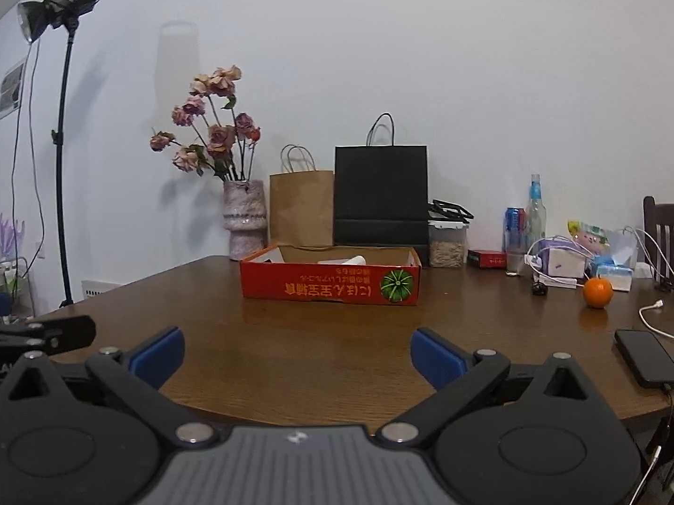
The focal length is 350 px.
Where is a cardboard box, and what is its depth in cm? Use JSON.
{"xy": [280, 272], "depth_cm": 62.3}
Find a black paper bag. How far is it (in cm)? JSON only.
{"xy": [380, 182], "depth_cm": 89.2}
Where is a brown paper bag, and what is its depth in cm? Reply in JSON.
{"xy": [301, 198], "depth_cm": 100.8}
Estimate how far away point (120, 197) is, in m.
1.284
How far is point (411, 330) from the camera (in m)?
0.472
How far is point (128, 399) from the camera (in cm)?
6.3
